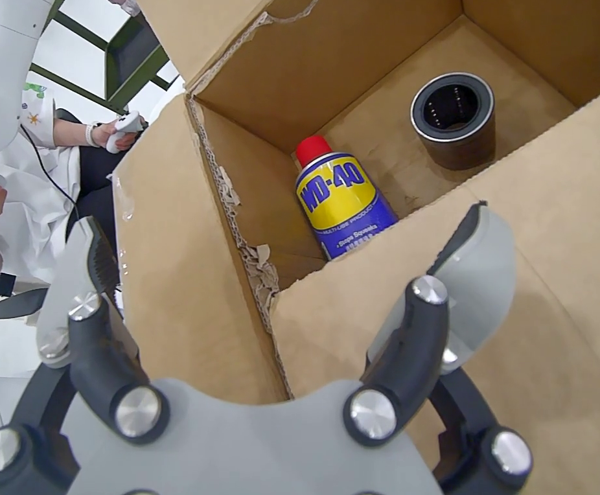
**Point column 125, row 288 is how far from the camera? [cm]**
22.9 cm

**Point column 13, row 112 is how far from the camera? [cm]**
32.0 cm

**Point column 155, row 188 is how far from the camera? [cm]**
22.7 cm

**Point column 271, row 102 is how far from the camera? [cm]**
26.9 cm

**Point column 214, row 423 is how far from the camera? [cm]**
6.2 cm

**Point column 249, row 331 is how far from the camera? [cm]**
16.8 cm

